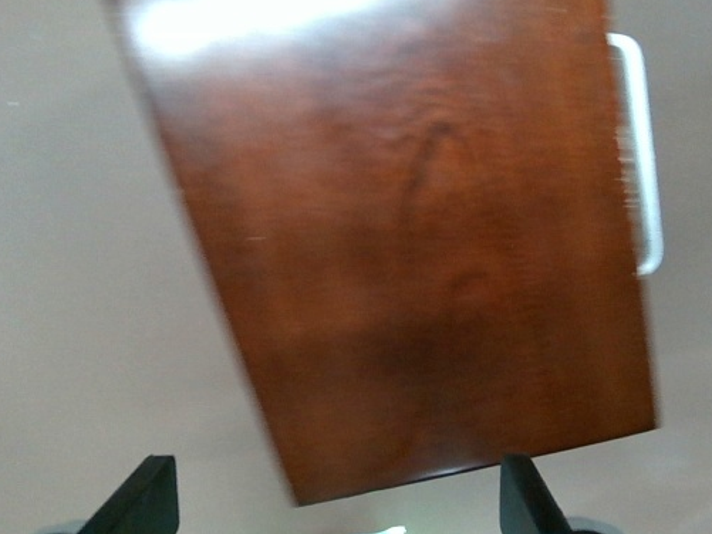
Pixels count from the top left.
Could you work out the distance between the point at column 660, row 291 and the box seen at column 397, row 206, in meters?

0.371 m.

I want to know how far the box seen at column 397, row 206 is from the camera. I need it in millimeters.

318 mm.

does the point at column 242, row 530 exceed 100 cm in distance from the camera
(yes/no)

No.

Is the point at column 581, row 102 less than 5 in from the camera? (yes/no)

No.

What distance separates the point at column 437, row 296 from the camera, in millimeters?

334 mm.

